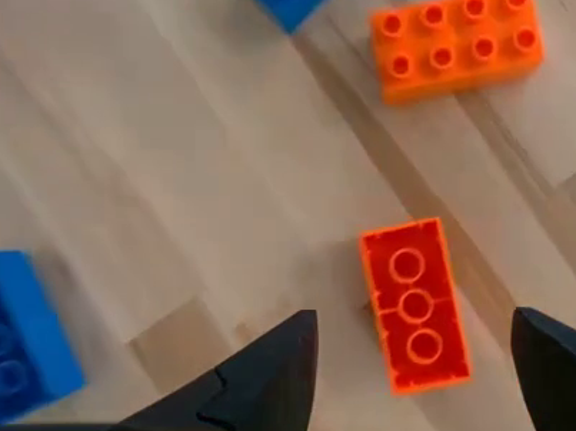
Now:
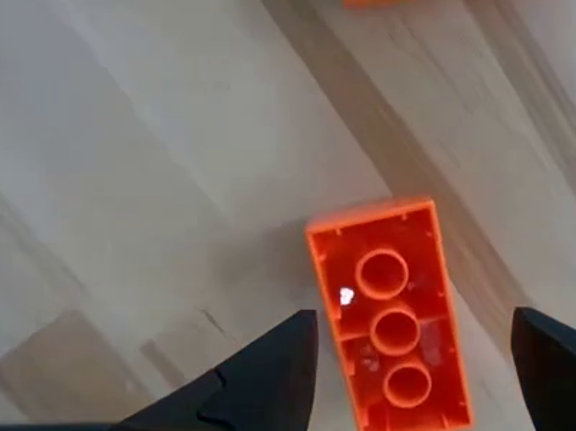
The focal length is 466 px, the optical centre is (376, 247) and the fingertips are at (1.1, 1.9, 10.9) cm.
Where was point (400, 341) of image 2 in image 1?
[418, 313]
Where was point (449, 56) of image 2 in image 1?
[450, 136]
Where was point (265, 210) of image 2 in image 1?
[327, 230]
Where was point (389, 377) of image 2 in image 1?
[411, 340]
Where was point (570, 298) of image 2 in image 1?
[543, 297]
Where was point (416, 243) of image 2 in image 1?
[429, 245]
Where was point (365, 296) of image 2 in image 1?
[395, 281]
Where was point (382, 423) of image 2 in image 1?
[407, 374]
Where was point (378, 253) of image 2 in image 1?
[403, 251]
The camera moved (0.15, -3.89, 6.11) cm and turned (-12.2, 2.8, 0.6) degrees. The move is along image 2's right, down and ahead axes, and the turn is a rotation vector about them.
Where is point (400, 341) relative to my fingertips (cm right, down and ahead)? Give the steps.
Match in image 1: (418, 313)
Lens distortion: small
Without the rotation = (418, 313) rotated by (12.2, -2.8, -0.6) degrees = (395, 213)
Shift in y = 213 - 341 = -128 px
Pixels from centre = 213 - 247 = -34 px
Depth = (focal length × move down - pixels from centre × move ahead) / shift = (466 × (-3.89) - (-34) × 6.11) / (-128) = (-1812.74 - (-207.74)) / (-128) = -1605 / (-128) = 12.5 cm
Right of the camera = (x - centre x) × depth / focal length = (400 - 376) × 12.5 / 466 = 0.6 cm
Down from the camera = (y - centre y) × depth / focal length = (341 - 247) × 12.5 / 466 = 2.5 cm
From the fingertips = (right, down, depth) - fingertips = (0.6, 2.5, 12.5) - (1.1, 1.9, 10.9) = (-0.5, 0.6, 1.6) cm
Between the fingers? maybe
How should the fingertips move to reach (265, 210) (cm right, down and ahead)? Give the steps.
Match in image 1: (327, 230)
Lens distortion: small
Without the rotation = (327, 230) rotated by (12.2, -2.8, -0.6) degrees = (301, 129)
Shift in y = 129 - 210 = -81 px
Pixels from centre = 129 - 247 = -118 px
Depth = (focal length × move down - pixels from centre × move ahead) / shift = (466 × (-3.89) - (-118) × 6.11) / (-81) = (-1812.74 - (-720.98)) / (-81) = -1091.76 / (-81) = 13.5 cm
Right of the camera = (x - centre x) × depth / focal length = (265 - 376) × 13.5 / 466 = -3.2 cm
Down from the camera = (y - centre y) × depth / focal length = (210 - 247) × 13.5 / 466 = -1.1 cm
From the fingertips = (right, down, depth) - fingertips = (-3.2, -1.1, 13.5) - (1.1, 1.9, 10.9) = (-4.3, -3.0, 2.6) cm
Between the fingers? no
